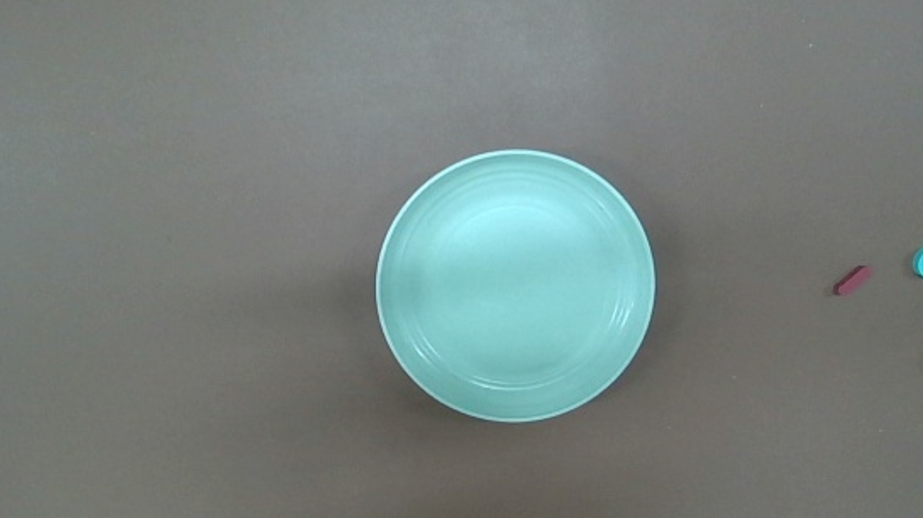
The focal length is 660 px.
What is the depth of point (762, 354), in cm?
51.0
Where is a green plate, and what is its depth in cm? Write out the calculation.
Pixel: (517, 271)
Edge pixels: (376, 286), (654, 286)
Apparent span = 654 - 376 = 278 px
Physical span ~ 19.7 cm
Distance = focal length * physical span / apparent span = 660 * 19.7 / 278 = 46.8 cm
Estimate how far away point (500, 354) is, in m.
0.499
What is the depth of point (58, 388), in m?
0.502
